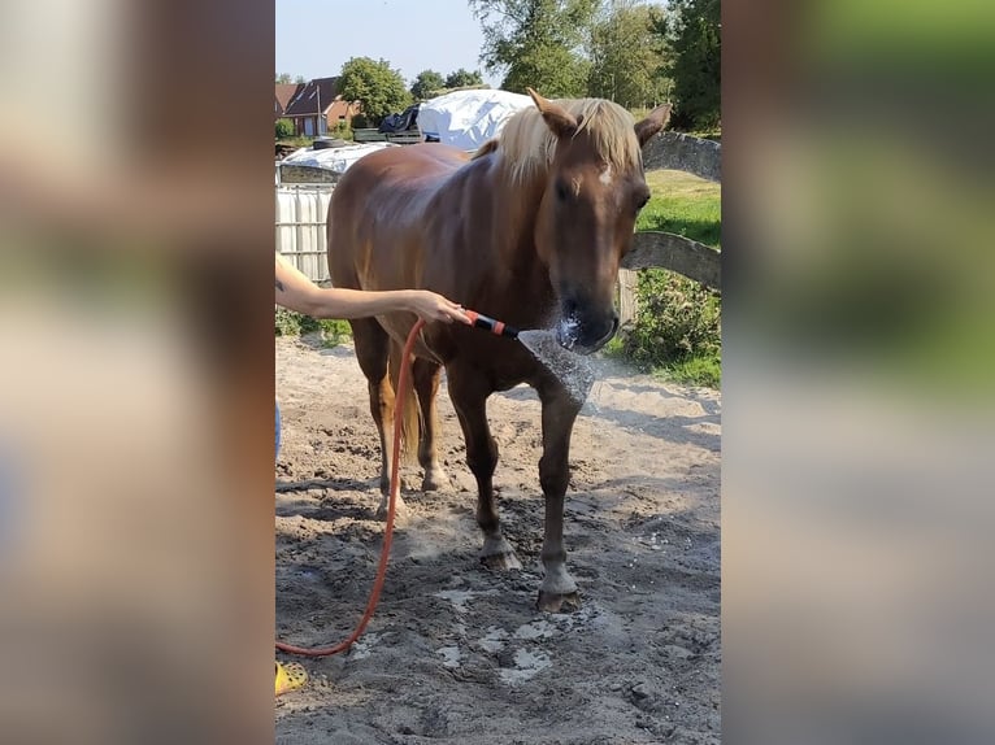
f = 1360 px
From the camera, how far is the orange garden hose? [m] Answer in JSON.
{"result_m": 4.40}

